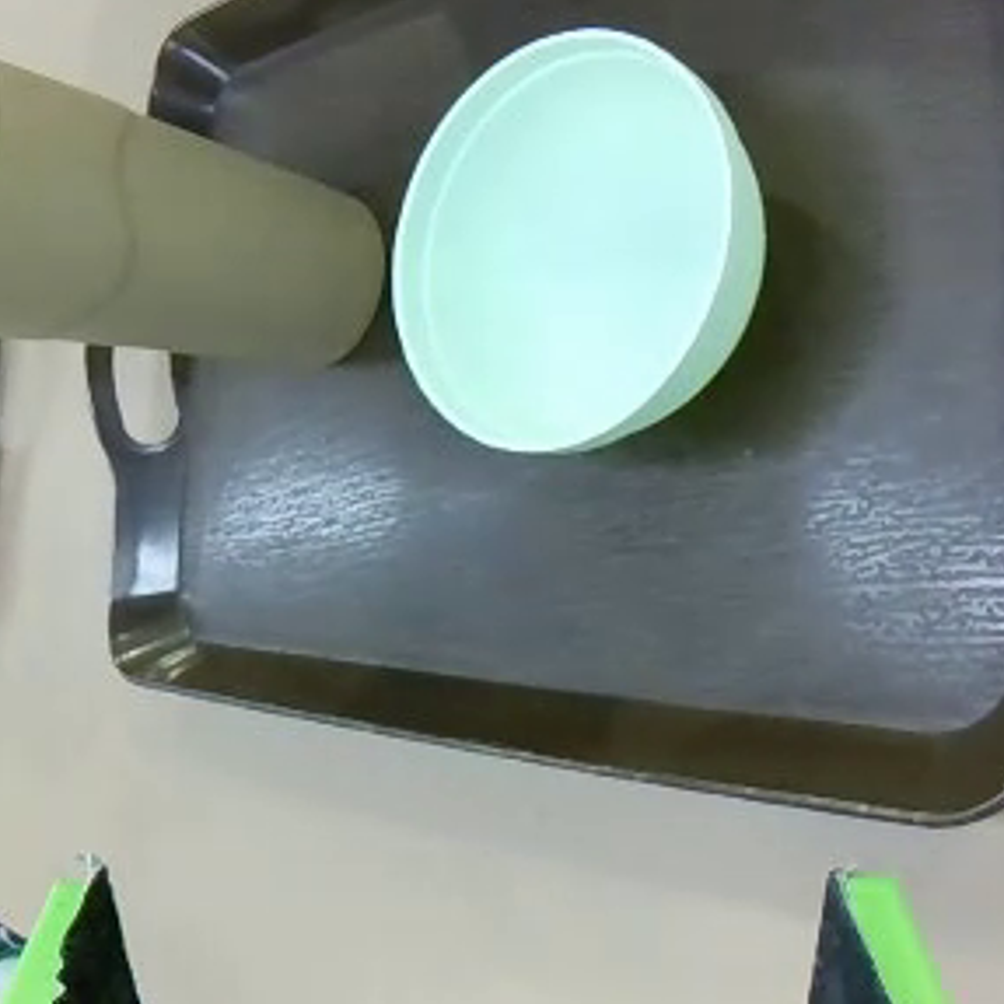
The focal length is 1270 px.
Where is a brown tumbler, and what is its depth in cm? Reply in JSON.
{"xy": [127, 215], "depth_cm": 36.9}
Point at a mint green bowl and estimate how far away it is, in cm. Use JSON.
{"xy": [578, 239], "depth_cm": 37.2}
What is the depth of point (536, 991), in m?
0.391
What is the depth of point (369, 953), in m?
0.445
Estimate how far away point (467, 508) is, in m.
0.419
